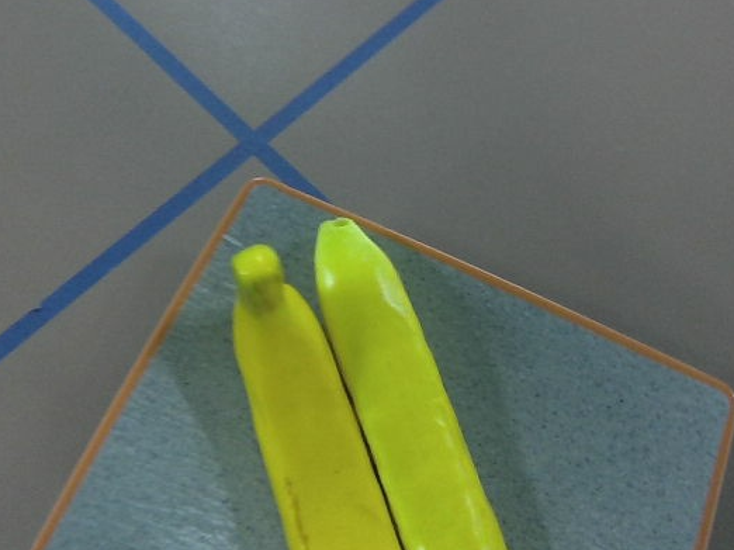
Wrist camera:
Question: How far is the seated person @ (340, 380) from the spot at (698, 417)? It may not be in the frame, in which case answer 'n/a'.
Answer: n/a

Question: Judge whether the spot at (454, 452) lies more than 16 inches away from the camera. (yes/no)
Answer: no

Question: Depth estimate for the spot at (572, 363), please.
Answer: ~10.2 inches

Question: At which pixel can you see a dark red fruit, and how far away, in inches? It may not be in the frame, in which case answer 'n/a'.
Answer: n/a

